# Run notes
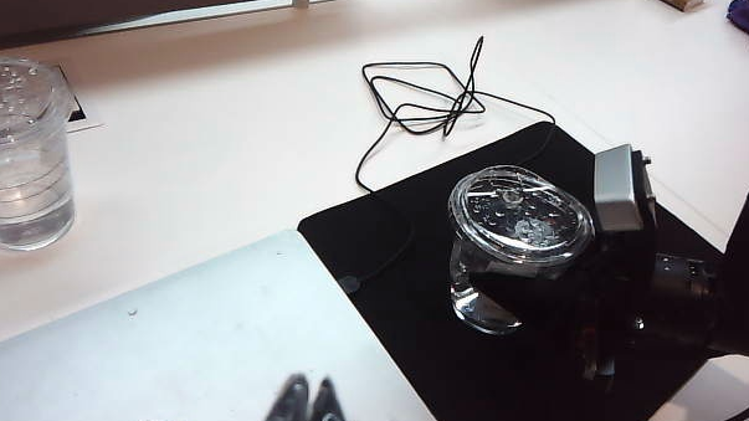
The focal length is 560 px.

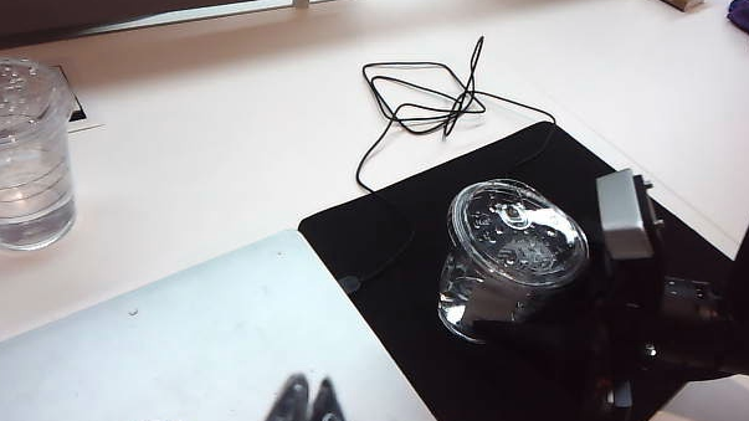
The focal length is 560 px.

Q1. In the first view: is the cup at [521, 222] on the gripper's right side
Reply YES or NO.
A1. YES

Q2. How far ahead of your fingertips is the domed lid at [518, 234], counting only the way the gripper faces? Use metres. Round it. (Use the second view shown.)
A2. approximately 0.25 m

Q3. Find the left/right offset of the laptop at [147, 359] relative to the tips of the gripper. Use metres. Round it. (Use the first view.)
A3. left: 0.14 m

